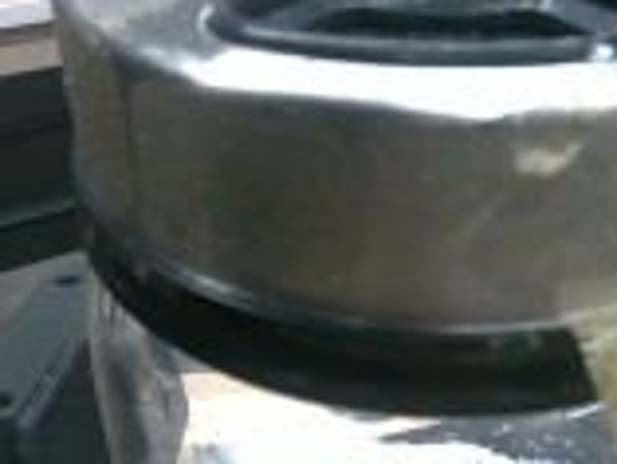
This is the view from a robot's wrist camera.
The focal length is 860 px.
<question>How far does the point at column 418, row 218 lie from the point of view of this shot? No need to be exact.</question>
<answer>Approximately 5 cm.</answer>
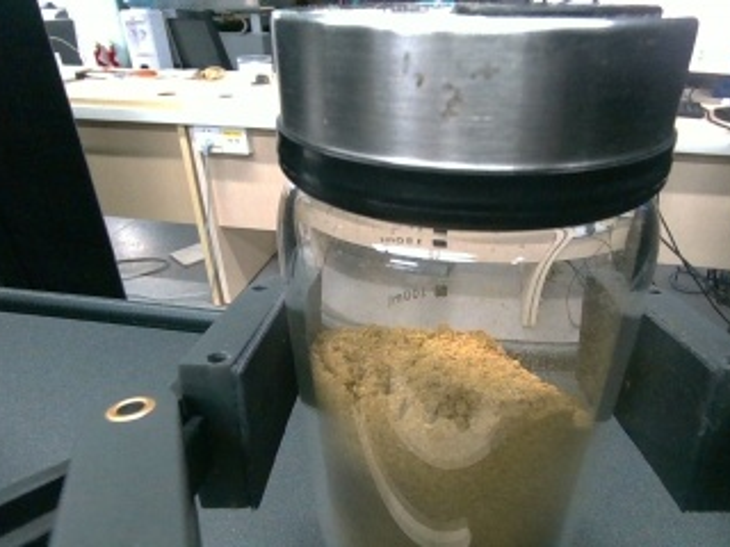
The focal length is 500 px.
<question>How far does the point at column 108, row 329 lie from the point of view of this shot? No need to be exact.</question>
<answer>Approximately 21 cm.</answer>
